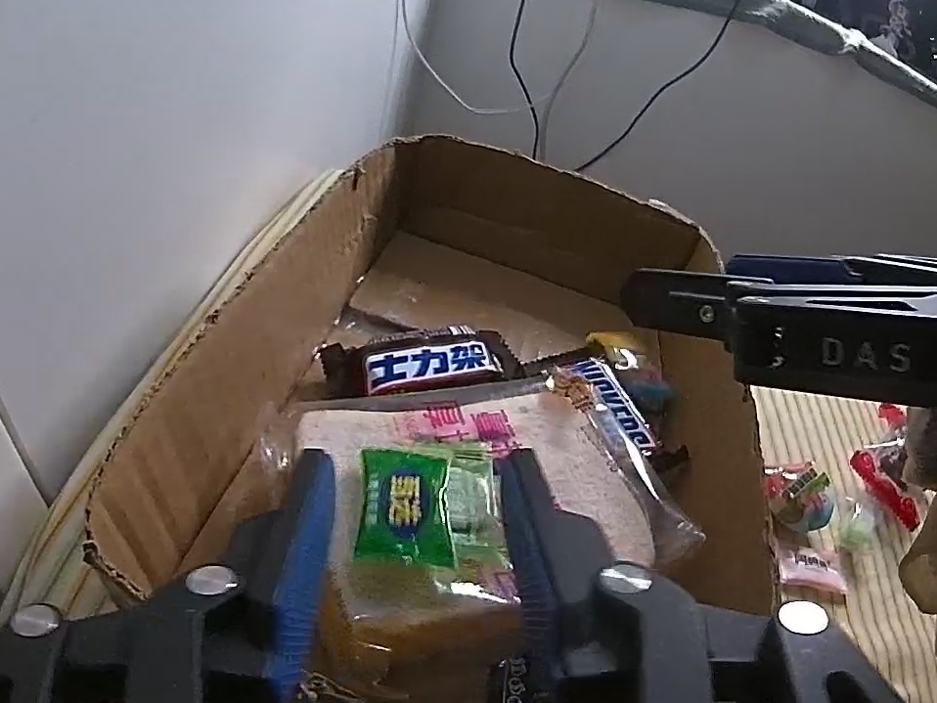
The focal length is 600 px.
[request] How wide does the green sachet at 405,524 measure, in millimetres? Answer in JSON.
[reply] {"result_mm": 22}
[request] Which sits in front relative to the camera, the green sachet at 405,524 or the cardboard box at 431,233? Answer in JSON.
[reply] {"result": "green sachet"}
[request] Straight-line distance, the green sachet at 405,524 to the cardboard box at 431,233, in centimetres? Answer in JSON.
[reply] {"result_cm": 20.2}
